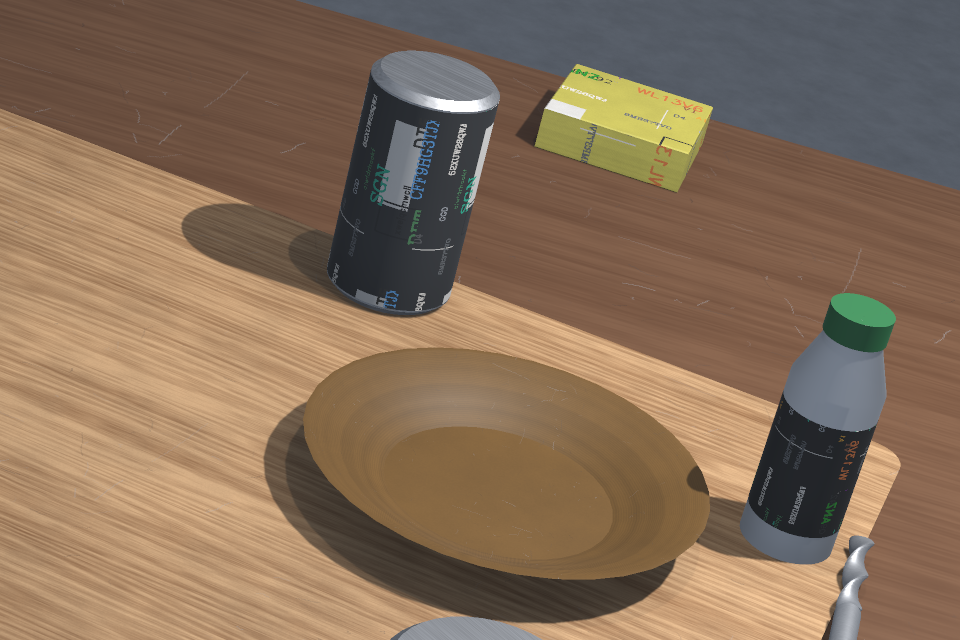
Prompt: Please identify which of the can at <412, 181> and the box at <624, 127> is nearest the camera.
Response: can

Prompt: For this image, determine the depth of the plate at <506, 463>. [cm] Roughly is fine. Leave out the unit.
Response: 114

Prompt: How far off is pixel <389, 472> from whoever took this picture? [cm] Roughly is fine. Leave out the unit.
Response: 111

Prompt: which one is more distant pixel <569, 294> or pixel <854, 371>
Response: pixel <569, 294>

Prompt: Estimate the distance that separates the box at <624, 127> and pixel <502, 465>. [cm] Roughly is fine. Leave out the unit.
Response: 39

